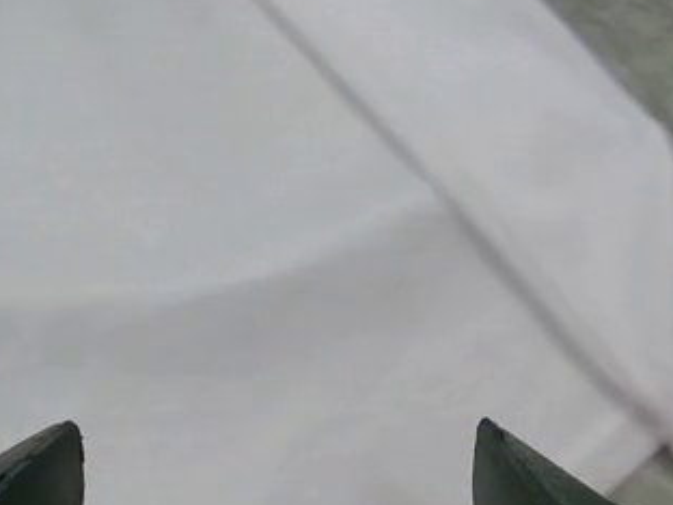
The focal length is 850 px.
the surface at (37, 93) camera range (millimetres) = 307
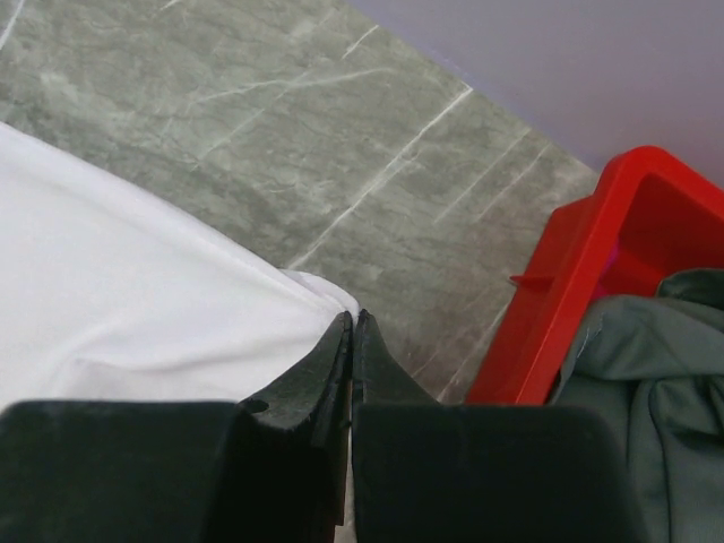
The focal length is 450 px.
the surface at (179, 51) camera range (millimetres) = 240
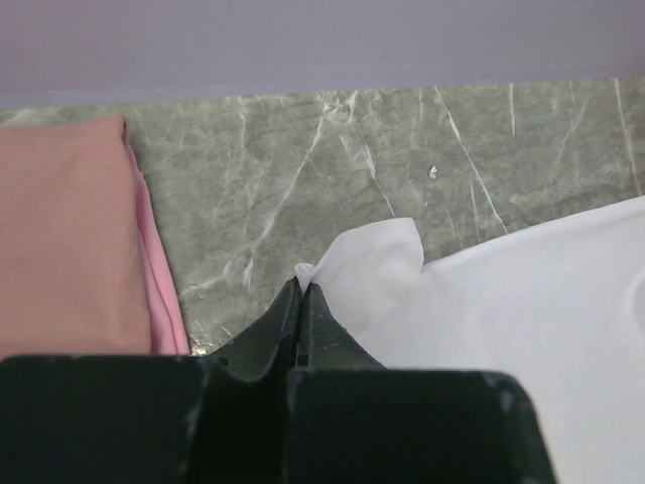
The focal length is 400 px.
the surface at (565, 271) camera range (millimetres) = 353
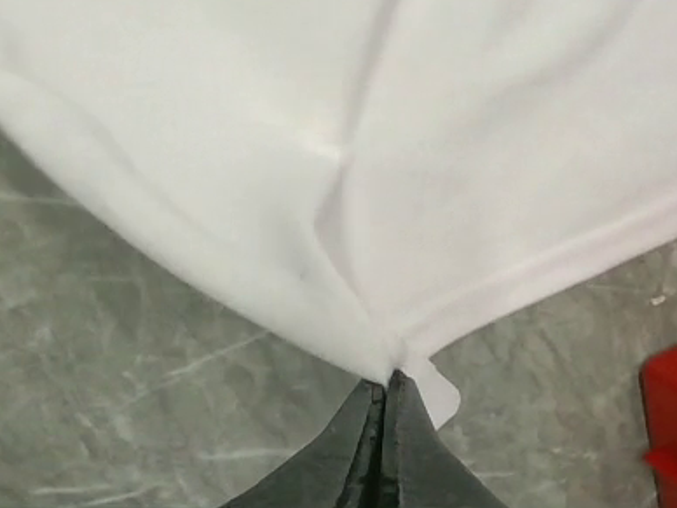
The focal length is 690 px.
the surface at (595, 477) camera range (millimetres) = 300
